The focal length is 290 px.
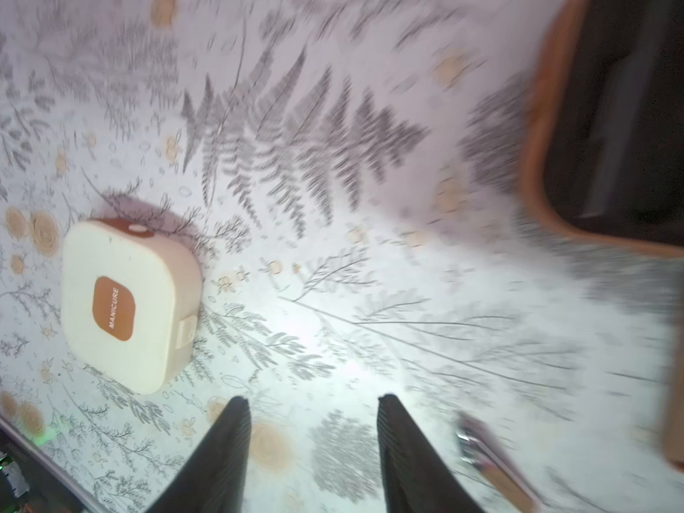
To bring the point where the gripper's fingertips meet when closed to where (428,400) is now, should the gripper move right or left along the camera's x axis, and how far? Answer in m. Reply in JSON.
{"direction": "right", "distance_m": 0.060}

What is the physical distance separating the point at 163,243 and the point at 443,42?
8.02 inches

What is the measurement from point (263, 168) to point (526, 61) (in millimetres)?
146

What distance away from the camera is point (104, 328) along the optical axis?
19.9 cm

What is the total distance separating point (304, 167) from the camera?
0.572 feet

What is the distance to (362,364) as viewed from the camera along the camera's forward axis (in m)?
0.186

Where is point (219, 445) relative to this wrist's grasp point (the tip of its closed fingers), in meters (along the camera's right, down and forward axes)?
(-0.021, -0.005, -0.025)

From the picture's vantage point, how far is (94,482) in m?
0.275

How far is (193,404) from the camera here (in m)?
0.226

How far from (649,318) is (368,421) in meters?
0.151

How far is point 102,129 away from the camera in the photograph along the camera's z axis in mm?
205

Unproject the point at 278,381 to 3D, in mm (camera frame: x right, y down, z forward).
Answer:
(-46, 83, 203)

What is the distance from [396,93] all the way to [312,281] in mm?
112

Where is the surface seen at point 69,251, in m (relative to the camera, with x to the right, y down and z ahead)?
(-0.204, -0.004, 0.194)

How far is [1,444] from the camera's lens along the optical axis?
0.983ft

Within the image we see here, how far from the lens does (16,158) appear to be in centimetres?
23.1

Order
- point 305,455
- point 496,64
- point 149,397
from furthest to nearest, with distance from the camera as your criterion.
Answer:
1. point 149,397
2. point 305,455
3. point 496,64

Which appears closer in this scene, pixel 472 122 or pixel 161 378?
pixel 472 122

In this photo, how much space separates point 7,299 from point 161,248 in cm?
24.5

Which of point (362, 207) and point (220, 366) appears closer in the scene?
point (362, 207)

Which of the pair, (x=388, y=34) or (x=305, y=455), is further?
(x=305, y=455)

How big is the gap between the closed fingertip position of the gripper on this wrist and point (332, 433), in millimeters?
122

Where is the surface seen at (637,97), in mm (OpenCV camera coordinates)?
(118, -60, 129)

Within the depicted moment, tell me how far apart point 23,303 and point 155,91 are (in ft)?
0.841

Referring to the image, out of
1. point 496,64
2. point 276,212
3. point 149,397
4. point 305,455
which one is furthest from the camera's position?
point 149,397

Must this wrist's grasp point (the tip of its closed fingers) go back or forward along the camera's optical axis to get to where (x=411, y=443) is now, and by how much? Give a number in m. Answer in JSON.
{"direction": "back", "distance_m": 0.020}

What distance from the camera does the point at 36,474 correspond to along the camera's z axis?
0.952 ft
